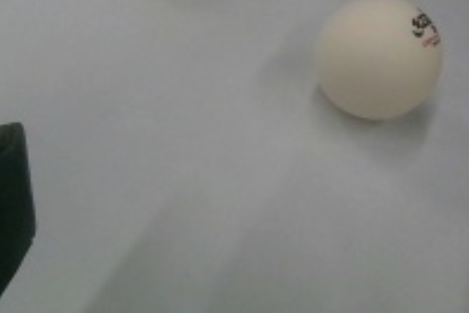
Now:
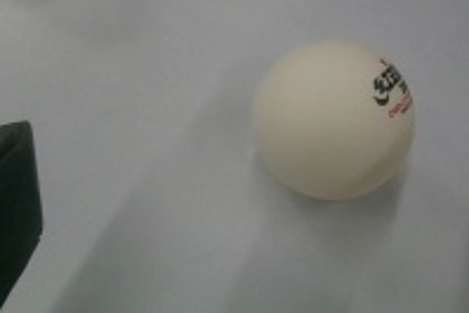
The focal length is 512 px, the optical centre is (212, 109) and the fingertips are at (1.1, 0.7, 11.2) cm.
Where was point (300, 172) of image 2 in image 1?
[351, 94]
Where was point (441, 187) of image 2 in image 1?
[463, 125]
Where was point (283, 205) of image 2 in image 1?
[335, 128]
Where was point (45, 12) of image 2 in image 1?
out of view
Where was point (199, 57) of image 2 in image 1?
[266, 22]
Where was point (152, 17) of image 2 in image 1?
out of view
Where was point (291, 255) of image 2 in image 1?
[332, 173]
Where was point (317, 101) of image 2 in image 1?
[368, 34]
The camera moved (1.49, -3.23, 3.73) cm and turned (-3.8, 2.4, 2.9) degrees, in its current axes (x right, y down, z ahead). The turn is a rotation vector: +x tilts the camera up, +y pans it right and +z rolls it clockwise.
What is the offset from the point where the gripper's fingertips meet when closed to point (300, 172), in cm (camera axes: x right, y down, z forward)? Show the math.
In image 1: (351, 94)
Lens distortion: small
Corrected for the turn = (351, 94) rotated by (3.8, -2.4, -2.9) degrees = (327, 54)
Parallax in y = 54 - 172 = -118 px
Pixels from centre = 54 - 109 = -55 px
Depth = (focal length * move down - pixels from centre * move ahead) / parallax = (512 * (-3.23) - (-55) * 3.73) / (-118) = (-1653.76 - (-205.15)) / (-118) = -1448.61 / (-118) = 12.3 cm
Right of the camera = (x - centre x) * depth / focal length = (300 - 212) * 12.3 / 512 = 2.1 cm
Down from the camera = (y - centre y) * depth / focal length = (172 - 109) * 12.3 / 512 = 1.5 cm
From the fingertips = (right, down, depth) - fingertips = (2.1, 1.5, 12.3) - (1.1, 0.7, 11.2) = (1.0, 0.8, 1.1) cm
If I closed now, would that point be between the fingertips? maybe
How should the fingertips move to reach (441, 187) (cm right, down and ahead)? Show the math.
In image 1: (463, 125)
Lens distortion: small
Corrected for the turn = (463, 125) rotated by (3.8, -2.4, -2.9) degrees = (437, 79)
Parallax in y = 79 - 187 = -108 px
Pixels from centre = 79 - 109 = -30 px
Depth = (focal length * move down - pixels from centre * move ahead) / parallax = (512 * (-3.23) - (-30) * 3.73) / (-108) = (-1653.76 - (-111.9)) / (-108) = -1541.86 / (-108) = 14.3 cm
Right of the camera = (x - centre x) * depth / focal length = (441 - 212) * 14.3 / 512 = 6.4 cm
Down from the camera = (y - centre y) * depth / focal length = (187 - 109) * 14.3 / 512 = 2.2 cm
From the fingertips = (right, down, depth) - fingertips = (6.4, 2.2, 14.3) - (1.1, 0.7, 11.2) = (5.3, 1.5, 3.1) cm
If I closed now, would that point be between the fingertips? no
